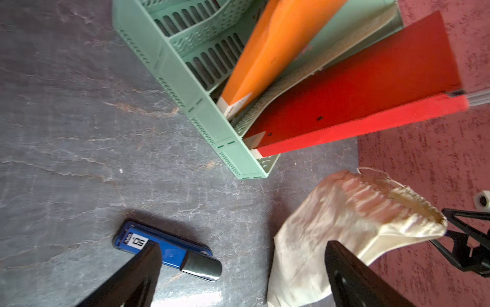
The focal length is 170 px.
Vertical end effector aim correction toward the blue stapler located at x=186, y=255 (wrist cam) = down
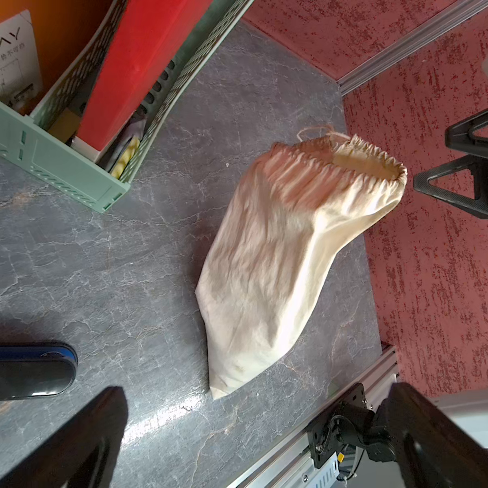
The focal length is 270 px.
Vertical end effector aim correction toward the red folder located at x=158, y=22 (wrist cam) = up
